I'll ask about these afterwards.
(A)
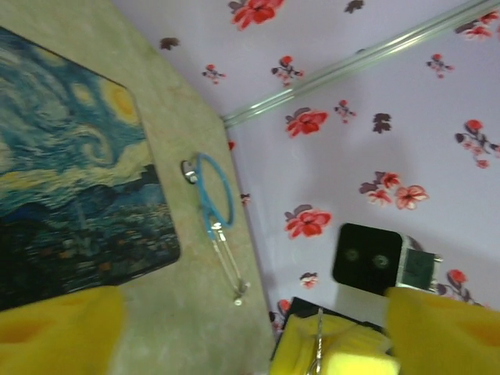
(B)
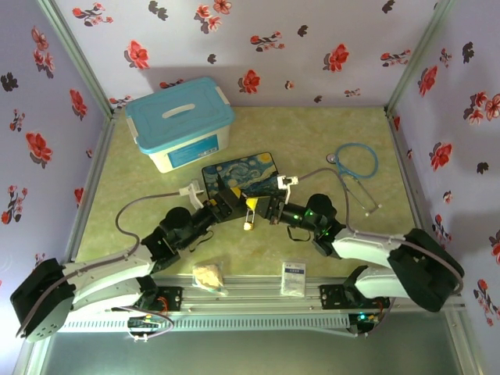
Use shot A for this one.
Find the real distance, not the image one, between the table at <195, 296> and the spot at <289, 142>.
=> 526 millimetres
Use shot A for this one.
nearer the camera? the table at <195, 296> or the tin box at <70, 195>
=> the tin box
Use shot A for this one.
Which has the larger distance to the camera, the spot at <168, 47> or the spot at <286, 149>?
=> the spot at <286, 149>
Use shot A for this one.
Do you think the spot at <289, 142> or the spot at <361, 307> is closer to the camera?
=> the spot at <361, 307>
